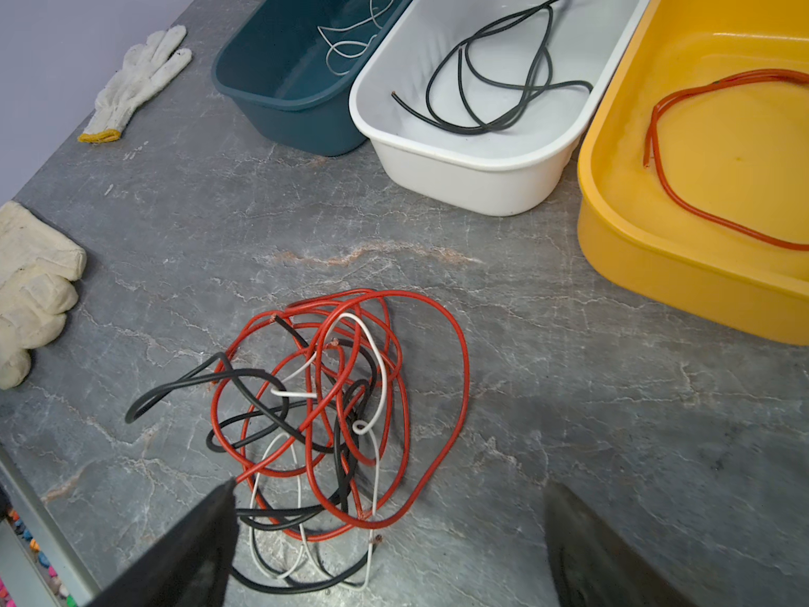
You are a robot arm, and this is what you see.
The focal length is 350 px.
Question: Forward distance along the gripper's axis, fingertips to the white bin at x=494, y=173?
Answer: 156 millimeters

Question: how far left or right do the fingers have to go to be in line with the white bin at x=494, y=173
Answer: 64 millimeters right

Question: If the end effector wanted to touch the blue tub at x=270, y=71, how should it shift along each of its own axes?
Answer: 122 millimeters left; 125 millimeters up; 376 millimeters forward

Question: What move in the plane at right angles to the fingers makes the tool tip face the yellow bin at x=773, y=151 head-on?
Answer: 248 millimeters right; 67 millimeters up

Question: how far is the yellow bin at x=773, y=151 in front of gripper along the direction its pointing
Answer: 177 millimeters

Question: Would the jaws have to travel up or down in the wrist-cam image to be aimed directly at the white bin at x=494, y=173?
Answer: up

